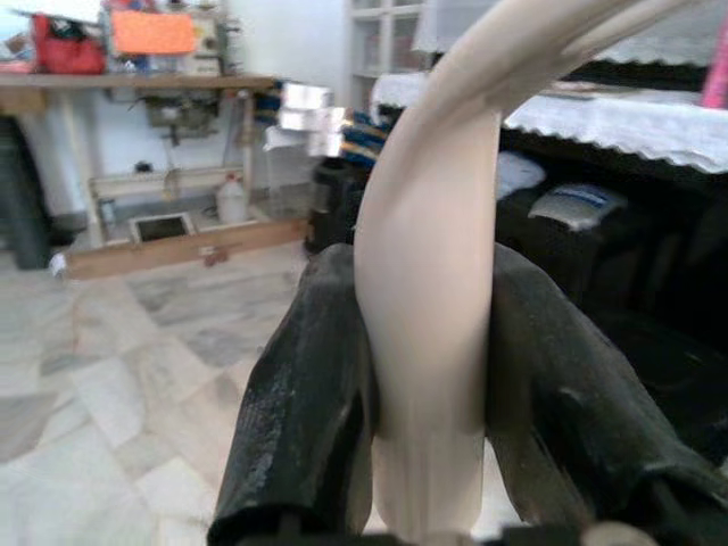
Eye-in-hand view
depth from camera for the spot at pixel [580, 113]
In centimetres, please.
116.7

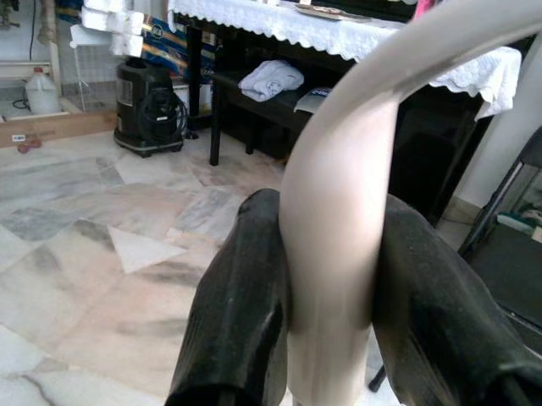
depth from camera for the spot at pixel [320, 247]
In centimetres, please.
6.5

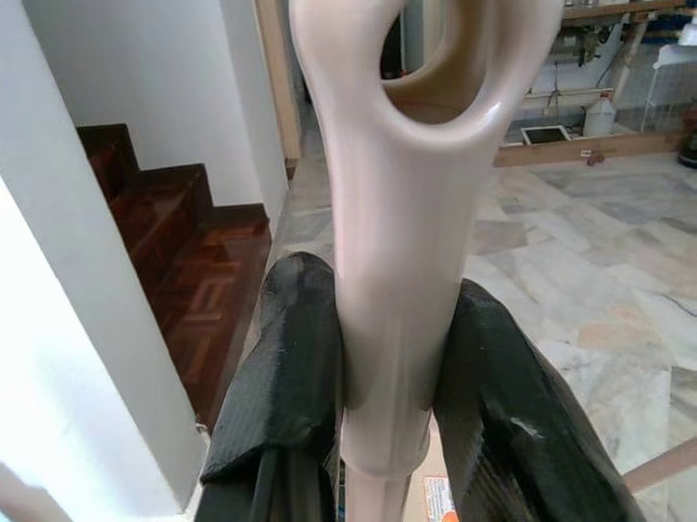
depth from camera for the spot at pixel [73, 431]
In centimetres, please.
66.8

